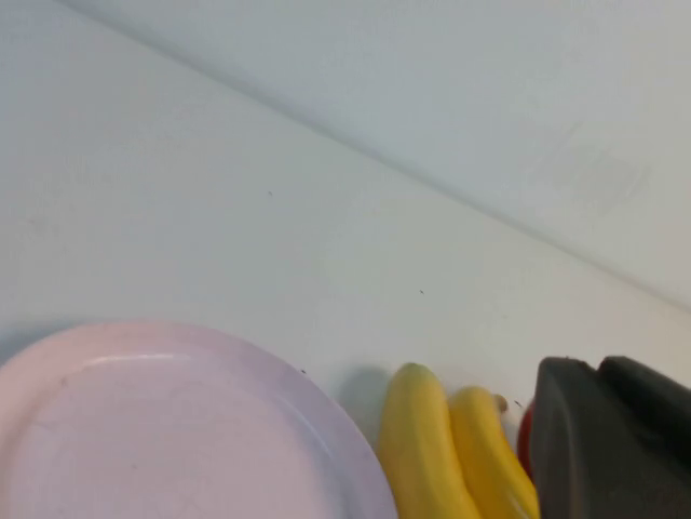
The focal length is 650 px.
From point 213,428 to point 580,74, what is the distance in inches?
22.81

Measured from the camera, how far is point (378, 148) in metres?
0.775

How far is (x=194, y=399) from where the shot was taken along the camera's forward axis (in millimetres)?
333

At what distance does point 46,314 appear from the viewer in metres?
0.339

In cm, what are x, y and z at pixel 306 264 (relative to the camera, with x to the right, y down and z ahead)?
(-2.7, -0.3, 50.7)

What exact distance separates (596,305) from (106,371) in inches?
23.02

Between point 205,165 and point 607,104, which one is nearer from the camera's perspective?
point 205,165

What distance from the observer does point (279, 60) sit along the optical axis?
0.731 m

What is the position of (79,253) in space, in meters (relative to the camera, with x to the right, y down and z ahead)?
(-0.156, -0.009, 0.390)

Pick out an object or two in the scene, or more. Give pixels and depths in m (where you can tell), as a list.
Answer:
- red apple [524, 443]
- pink plate [162, 433]: 0.307 m

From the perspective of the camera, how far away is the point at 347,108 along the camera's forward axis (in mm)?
754

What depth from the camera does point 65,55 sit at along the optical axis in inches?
24.45

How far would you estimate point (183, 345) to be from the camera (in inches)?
13.43

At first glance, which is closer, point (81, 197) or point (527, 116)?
point (81, 197)

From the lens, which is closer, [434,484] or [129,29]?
[434,484]

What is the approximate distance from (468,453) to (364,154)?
49.4 cm

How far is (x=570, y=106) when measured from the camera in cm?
73.0

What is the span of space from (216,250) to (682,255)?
25.24 inches
